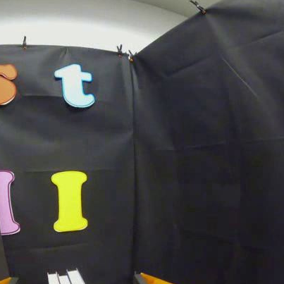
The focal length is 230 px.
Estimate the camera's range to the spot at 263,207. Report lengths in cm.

The depth is 54.5 centimeters.

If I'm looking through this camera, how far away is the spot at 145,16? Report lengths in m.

It's 1.431 meters away.

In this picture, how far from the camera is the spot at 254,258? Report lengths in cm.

I'd estimate 51.8 centimeters.

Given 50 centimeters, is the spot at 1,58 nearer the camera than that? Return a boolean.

false

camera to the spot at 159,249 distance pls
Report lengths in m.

About 0.842 meters.

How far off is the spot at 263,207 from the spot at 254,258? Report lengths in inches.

6.5 inches or so.

